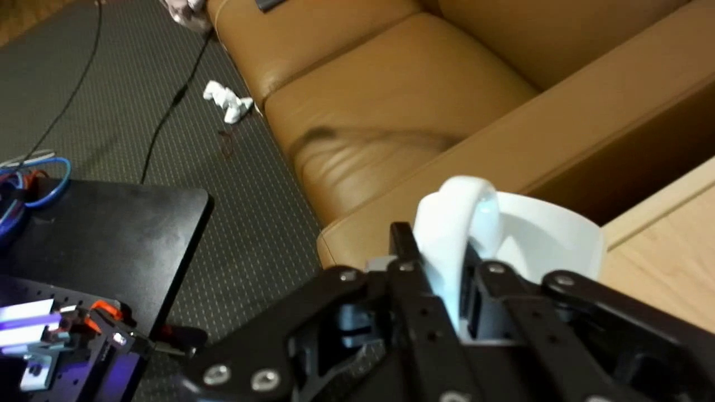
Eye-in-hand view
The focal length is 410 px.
Operator: how about pixel (69, 206), is it farther than 400 mm from the camera
(A) Yes (B) No
Robot: A
Operator: How much farther from the camera is pixel (209, 57) than pixel (505, 108)?
(A) 2463 mm (B) 1236 mm
Robot: B
Operator: Assess if pixel (262, 60) is at a larger distance from the camera than pixel (127, 56).
(A) Yes (B) No
Robot: B
Operator: Going by depth from the camera, is pixel (262, 106) the nearer one relative to pixel (561, 367)?
(A) No (B) Yes
Robot: A
Operator: Estimate, in the real 3D scene, the distance from pixel (262, 60) to pixel (262, 106).
(A) 62 mm (B) 127 mm (C) 30 mm
Robot: B
